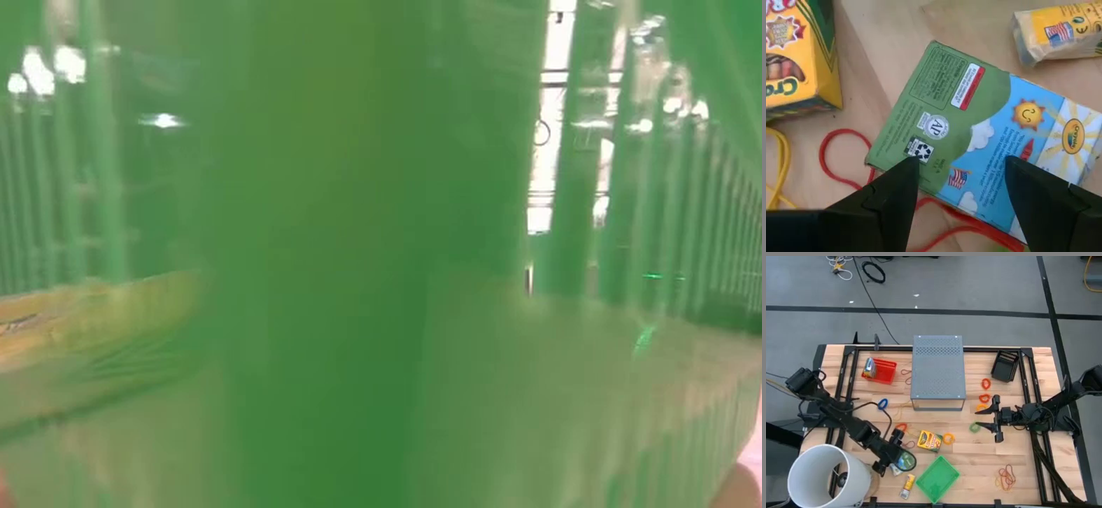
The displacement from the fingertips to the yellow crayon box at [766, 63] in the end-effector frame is 10.9 centimetres to the left, 4.7 centimetres up and 3.3 centimetres forward.
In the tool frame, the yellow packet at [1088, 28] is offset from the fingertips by 6.9 centimetres to the right, 6.5 centimetres up and 3.8 centimetres forward.
